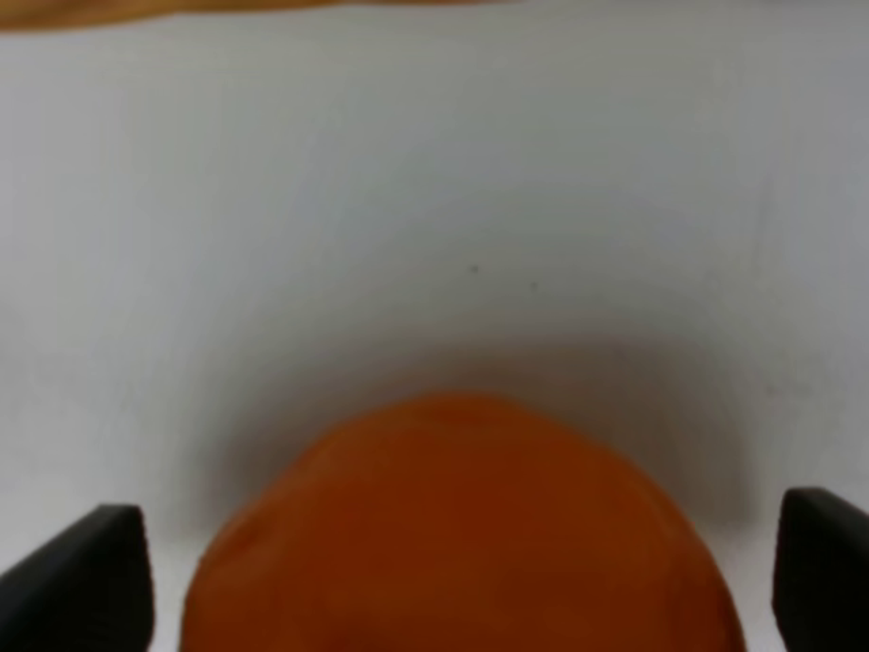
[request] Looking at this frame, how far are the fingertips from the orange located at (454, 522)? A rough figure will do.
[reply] I estimate 1 inch.
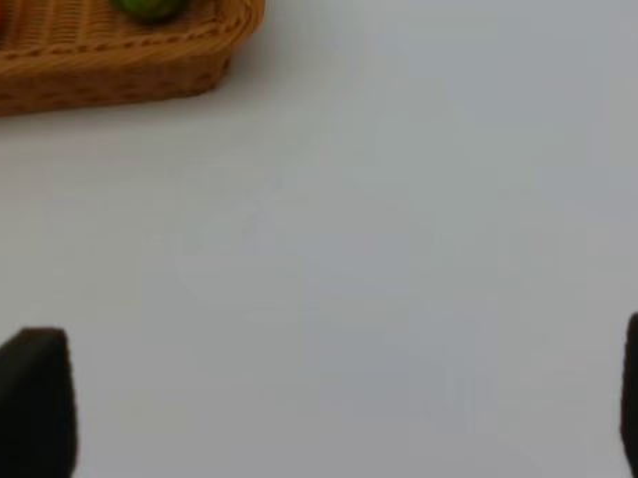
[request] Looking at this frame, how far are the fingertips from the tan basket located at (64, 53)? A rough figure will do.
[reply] I estimate 14 inches.
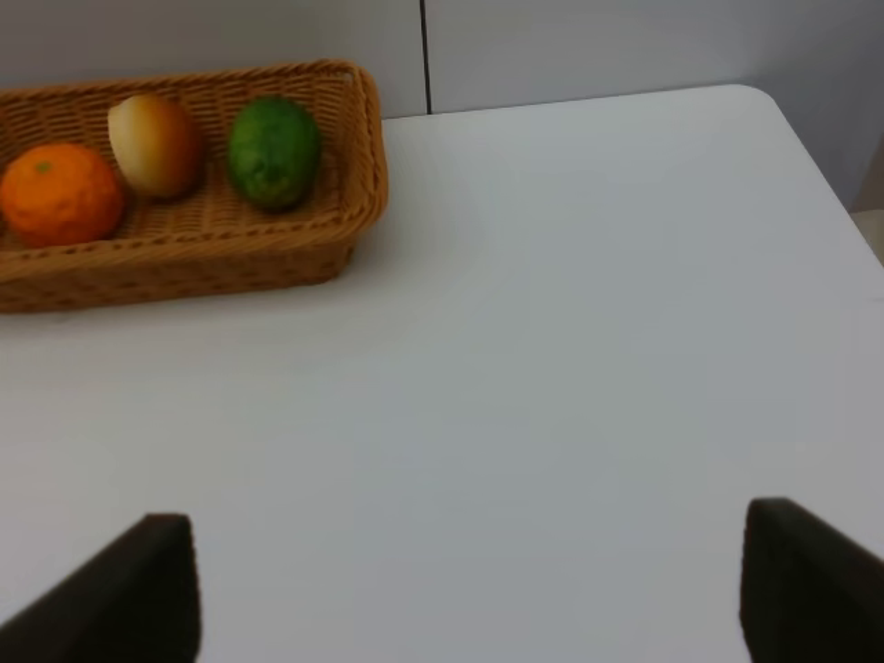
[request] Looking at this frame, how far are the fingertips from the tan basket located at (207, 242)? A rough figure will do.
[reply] I estimate 14 inches.
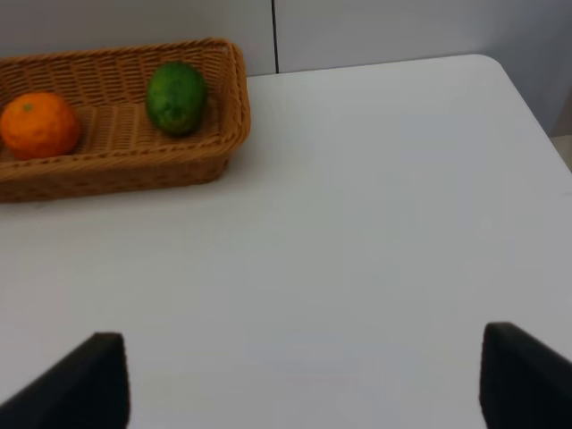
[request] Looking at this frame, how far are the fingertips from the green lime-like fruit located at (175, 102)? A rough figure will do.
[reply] I estimate 16 inches.
